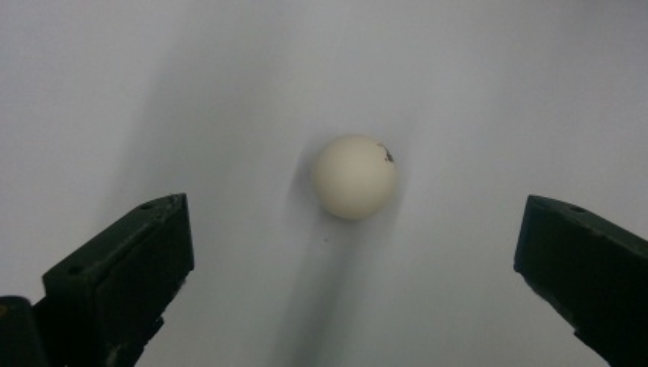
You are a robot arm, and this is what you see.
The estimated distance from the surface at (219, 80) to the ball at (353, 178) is 4.3 inches.
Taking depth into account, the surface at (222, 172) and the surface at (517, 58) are 7.2 inches apart.
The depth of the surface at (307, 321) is 7.0 inches.
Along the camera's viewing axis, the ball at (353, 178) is 5.8 inches out.
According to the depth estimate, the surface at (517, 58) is 7.5 inches from the camera.
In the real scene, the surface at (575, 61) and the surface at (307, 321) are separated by 8.3 inches, point to point.
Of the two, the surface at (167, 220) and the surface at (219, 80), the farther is the surface at (219, 80).
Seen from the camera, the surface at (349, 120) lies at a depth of 7.5 inches.
